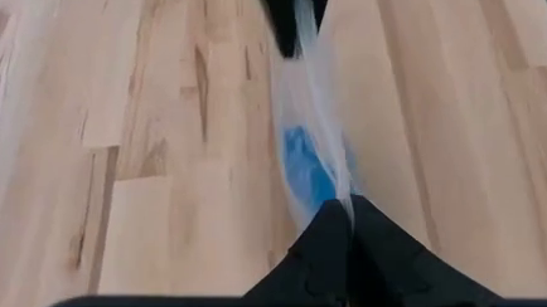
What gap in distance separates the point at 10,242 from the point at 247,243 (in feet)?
0.582

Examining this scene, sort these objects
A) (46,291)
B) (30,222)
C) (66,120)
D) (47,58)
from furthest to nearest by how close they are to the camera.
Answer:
(47,58), (66,120), (30,222), (46,291)

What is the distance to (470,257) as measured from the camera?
248mm

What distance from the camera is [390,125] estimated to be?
0.300m

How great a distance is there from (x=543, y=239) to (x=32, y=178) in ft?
1.225

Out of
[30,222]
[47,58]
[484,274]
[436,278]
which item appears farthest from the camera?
[47,58]

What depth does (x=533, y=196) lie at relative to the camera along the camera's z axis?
0.842ft

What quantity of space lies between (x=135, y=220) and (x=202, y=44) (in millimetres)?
164

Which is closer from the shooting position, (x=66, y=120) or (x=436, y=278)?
(x=436, y=278)

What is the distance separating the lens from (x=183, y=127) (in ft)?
1.091

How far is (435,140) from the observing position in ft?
0.945

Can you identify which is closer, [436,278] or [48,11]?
[436,278]

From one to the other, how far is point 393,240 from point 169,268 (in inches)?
9.21

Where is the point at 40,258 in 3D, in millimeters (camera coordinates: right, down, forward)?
(-164, 75, 303)

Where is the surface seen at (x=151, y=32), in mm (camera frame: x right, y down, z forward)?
(-112, -113, 387)

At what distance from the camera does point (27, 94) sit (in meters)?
0.378

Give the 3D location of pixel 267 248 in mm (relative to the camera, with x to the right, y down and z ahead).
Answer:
(-3, 64, 275)

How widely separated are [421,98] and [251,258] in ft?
0.568

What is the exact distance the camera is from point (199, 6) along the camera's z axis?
0.393 m

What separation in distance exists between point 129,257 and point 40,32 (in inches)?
10.21

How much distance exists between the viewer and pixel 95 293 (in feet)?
0.931

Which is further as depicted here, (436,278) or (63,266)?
(63,266)

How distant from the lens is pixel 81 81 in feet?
1.230
